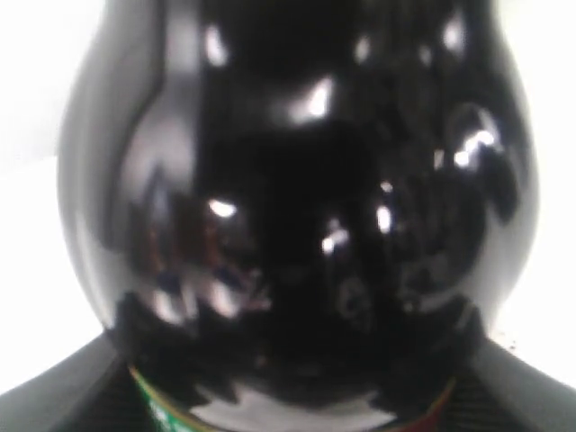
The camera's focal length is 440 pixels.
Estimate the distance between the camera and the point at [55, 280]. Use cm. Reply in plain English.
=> Roughly 27.2 cm from the viewpoint.
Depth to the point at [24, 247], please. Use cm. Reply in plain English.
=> 29.3 cm, roughly.
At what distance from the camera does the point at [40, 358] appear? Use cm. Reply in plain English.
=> Roughly 22.5 cm from the viewpoint.
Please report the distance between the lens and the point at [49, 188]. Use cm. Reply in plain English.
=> Roughly 34.5 cm from the viewpoint.
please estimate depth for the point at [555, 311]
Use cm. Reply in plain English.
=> I'd estimate 24.1 cm.
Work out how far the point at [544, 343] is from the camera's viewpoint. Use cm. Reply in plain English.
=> 22.6 cm or so.
